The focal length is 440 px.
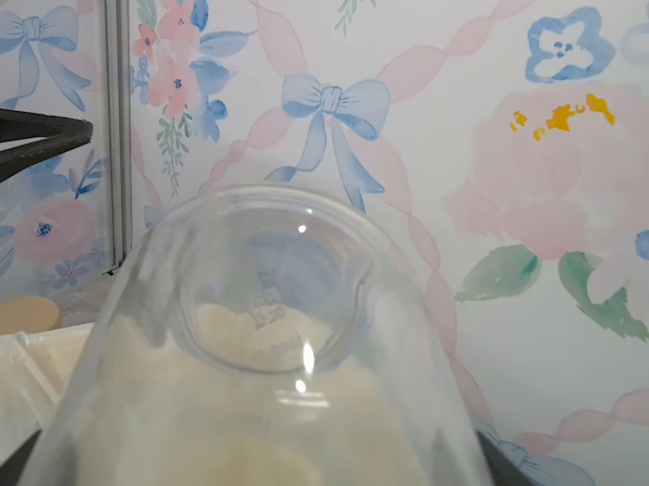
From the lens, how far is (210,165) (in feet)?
2.136

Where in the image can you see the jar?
(276,355)

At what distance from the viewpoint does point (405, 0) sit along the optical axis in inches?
17.38

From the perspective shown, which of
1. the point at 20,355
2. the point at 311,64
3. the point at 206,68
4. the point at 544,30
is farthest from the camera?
the point at 206,68

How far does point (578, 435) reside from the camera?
0.482m

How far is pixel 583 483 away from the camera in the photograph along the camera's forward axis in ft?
1.618

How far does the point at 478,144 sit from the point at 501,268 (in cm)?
12.0

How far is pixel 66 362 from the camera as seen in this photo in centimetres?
21.5

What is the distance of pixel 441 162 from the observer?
47.2cm

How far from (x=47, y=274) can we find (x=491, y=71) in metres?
0.740

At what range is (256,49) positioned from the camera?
0.547 meters

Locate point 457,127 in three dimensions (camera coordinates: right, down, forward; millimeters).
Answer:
(129, -110, 453)

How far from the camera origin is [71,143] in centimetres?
20.8

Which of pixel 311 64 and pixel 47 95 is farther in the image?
pixel 47 95

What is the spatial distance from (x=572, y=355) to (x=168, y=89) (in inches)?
24.05

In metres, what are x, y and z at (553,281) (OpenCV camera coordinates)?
(0.211, 0.031, 0.451)

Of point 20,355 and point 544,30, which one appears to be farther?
point 544,30

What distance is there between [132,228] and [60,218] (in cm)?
13.5
